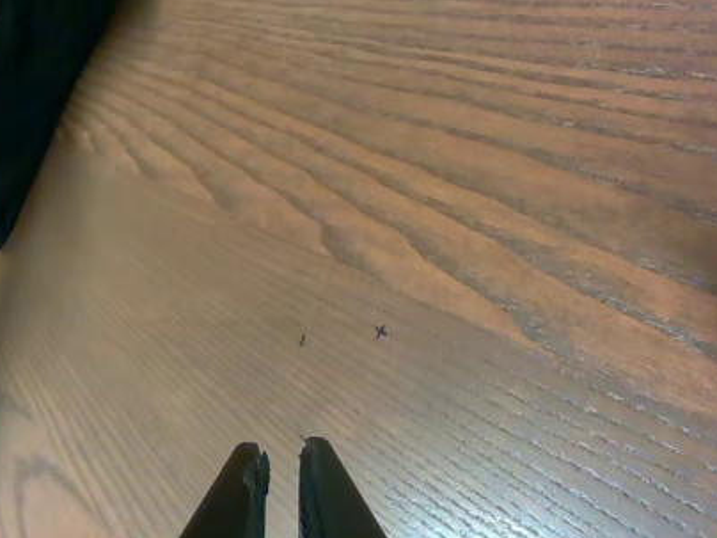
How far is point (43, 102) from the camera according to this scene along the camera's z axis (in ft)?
1.448

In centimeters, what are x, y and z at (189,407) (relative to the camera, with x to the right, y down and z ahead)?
(-8.3, 6.7, 27.1)

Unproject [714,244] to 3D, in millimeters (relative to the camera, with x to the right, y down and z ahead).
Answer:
(93, -7, 165)

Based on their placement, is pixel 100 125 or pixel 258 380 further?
pixel 100 125

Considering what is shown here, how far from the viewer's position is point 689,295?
0.166 meters

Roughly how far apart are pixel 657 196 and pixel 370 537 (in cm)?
14.8

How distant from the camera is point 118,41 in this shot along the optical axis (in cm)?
41.5

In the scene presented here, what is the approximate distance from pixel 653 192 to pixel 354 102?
0.417 feet

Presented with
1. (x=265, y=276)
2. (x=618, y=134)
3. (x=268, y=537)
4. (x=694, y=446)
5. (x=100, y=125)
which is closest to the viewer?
(x=694, y=446)

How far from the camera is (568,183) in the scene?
0.192 m

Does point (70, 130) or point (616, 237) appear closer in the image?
point (616, 237)

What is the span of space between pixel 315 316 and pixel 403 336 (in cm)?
4.3

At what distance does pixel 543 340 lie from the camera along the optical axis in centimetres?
18.4

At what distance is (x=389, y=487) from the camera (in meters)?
0.201

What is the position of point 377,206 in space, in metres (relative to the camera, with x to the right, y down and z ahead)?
(0.007, -0.025, 0.234)

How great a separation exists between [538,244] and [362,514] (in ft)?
0.459

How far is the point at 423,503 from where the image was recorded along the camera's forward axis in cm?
19.3

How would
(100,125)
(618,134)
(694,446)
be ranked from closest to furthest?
1. (694,446)
2. (618,134)
3. (100,125)

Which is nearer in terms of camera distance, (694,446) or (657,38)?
(694,446)

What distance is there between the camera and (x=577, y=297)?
0.182 metres

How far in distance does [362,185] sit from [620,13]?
0.104m

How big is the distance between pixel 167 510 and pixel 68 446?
0.106m

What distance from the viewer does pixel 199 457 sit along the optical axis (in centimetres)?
25.9
